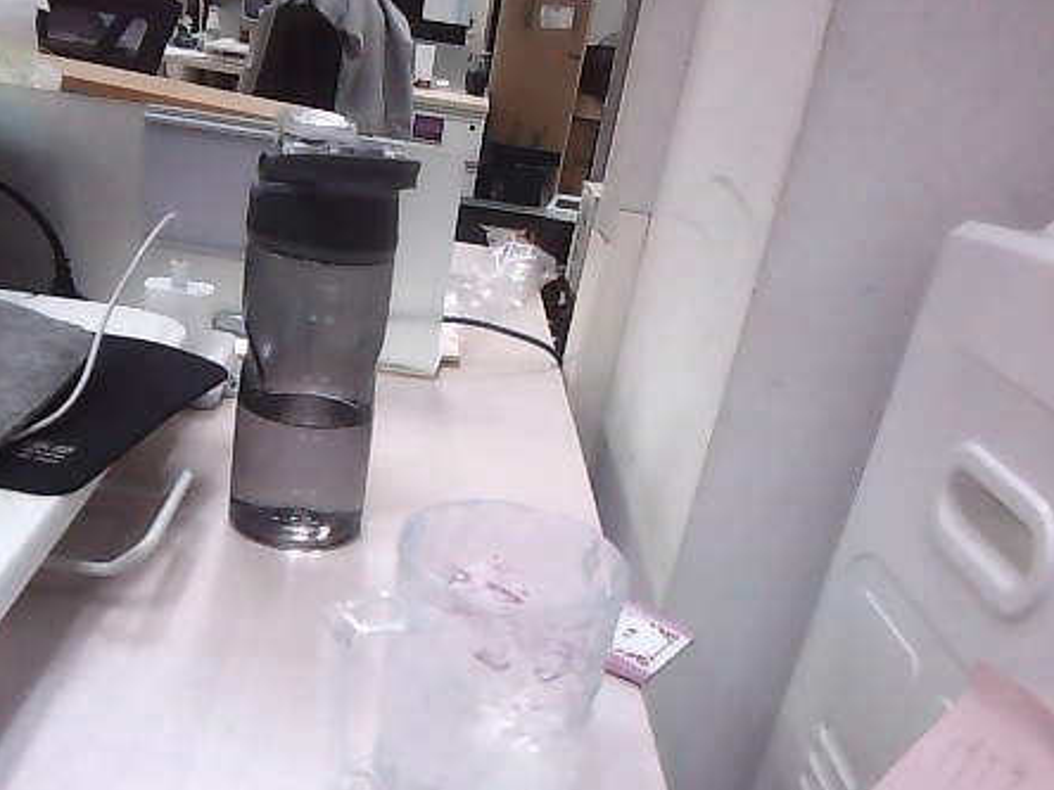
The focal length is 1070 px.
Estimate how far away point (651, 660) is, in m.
0.48
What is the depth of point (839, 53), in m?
0.46
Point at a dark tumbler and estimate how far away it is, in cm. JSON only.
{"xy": [309, 354], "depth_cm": 51.1}
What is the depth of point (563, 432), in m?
0.77
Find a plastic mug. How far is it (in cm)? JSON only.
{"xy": [492, 670], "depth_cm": 34.5}
